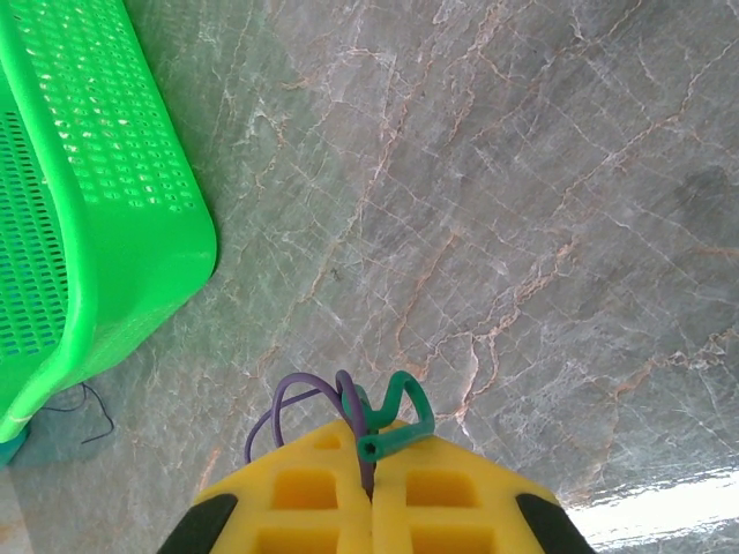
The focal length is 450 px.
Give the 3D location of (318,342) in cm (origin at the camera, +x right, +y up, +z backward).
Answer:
(-3.0, -3.7, -24.4)

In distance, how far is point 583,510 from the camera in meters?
0.17

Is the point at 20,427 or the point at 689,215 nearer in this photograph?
the point at 689,215

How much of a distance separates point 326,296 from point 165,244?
0.300 ft

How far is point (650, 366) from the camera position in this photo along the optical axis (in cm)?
15.0

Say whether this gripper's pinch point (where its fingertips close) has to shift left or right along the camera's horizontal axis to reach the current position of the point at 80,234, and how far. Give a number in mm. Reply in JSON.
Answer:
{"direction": "left", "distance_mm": 123}

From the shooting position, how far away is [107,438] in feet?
1.42

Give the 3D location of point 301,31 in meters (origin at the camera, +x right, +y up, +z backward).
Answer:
(-0.036, 0.121, -0.225)

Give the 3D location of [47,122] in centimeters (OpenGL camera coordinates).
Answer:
(-14.2, 6.6, -19.5)

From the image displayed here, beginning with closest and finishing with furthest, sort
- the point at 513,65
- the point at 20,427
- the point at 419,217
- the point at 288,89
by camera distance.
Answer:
1. the point at 513,65
2. the point at 419,217
3. the point at 288,89
4. the point at 20,427

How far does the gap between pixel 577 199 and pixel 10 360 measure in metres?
0.41

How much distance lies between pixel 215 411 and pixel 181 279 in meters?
0.11

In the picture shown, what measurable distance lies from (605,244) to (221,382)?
0.25m

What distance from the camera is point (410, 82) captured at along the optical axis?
0.19 m

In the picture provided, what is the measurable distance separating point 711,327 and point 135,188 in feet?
0.84

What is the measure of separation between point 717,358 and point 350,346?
150mm

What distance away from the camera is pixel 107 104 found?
0.807ft

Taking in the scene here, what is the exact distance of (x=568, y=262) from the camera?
0.16 metres

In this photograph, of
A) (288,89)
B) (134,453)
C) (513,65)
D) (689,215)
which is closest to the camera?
(689,215)

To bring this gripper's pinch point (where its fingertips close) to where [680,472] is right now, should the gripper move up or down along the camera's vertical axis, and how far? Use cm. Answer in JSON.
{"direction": "down", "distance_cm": 3.1}

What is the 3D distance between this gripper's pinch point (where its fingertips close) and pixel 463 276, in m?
0.11

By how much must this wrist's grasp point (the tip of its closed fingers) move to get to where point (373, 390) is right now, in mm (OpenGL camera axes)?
(-1, -23, -131)

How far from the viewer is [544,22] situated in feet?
0.52

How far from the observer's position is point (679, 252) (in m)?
0.14

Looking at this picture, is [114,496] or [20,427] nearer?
[20,427]

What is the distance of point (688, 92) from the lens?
0.14 metres

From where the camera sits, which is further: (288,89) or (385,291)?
(288,89)
